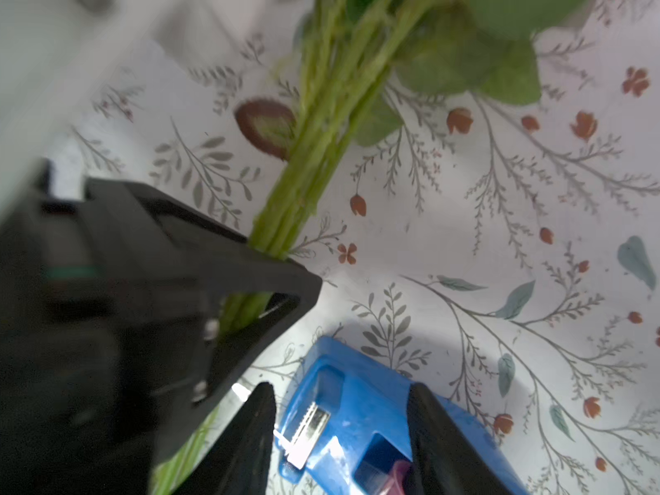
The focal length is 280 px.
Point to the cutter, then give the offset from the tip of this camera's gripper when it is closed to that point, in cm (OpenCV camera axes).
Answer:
(307, 424), offset (-1.4, 2.5, 3.0)

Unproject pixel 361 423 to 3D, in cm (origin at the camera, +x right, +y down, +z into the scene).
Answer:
(1.5, 7.5, 12.8)

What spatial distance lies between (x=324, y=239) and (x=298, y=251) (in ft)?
0.052

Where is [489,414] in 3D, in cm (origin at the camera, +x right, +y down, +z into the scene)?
(9.2, 9.0, 15.8)

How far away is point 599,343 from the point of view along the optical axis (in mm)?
157

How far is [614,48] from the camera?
0.155 m

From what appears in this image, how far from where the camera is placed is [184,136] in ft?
0.521

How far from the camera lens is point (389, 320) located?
6.24 inches

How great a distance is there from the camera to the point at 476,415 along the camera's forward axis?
0.158m

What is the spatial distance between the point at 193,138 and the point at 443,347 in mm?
181

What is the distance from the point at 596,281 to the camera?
0.156 m

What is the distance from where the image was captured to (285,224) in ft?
0.349

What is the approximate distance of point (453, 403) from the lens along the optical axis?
0.158m

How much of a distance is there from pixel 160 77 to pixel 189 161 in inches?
1.85

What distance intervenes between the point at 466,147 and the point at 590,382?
0.485 feet
